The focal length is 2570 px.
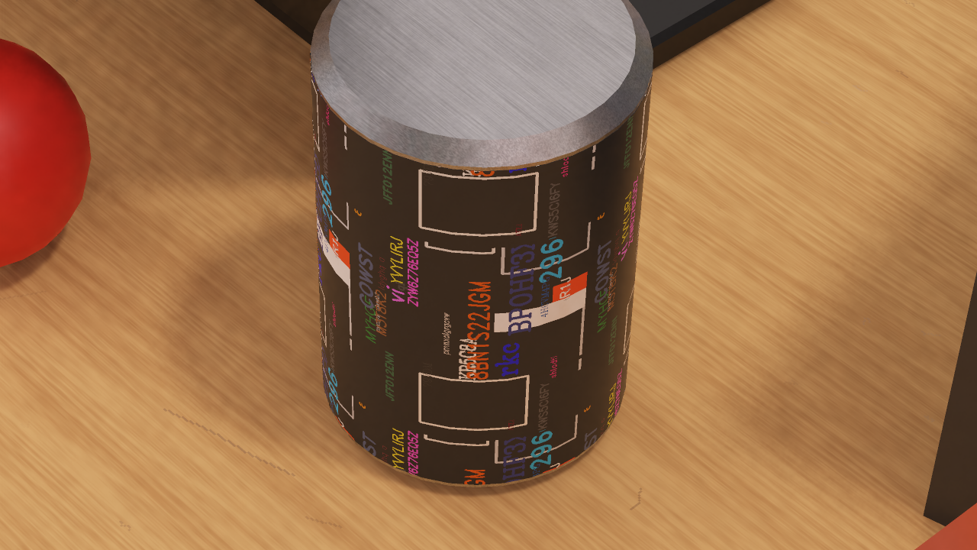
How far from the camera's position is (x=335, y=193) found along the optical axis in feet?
1.832

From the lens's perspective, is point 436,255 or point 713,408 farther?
point 713,408

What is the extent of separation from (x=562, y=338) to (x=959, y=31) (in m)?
0.211

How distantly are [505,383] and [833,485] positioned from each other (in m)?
0.088

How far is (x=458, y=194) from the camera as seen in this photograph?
535 mm

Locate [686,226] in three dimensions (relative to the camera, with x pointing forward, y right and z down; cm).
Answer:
(67.1, 5.2, -1.3)

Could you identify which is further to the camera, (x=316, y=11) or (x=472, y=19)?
(x=316, y=11)

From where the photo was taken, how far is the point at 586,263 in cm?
56.1

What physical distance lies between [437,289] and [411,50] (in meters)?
0.052

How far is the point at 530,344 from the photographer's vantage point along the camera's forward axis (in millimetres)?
570

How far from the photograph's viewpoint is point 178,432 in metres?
0.617

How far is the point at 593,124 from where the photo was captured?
53.6 cm

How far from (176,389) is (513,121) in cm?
13.7

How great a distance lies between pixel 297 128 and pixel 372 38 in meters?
0.146

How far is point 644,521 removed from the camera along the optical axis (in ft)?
1.972

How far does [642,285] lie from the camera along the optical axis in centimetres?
65.5

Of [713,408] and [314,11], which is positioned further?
[314,11]

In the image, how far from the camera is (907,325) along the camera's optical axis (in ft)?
2.124

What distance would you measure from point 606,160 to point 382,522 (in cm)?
11.1

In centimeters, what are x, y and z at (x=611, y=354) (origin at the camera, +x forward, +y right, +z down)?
(59.5, 2.9, 1.8)

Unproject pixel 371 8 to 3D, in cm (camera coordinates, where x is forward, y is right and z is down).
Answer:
(55.8, -2.5, -5.8)

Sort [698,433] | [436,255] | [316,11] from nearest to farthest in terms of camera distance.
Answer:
[436,255], [698,433], [316,11]

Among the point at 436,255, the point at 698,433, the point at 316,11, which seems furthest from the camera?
the point at 316,11
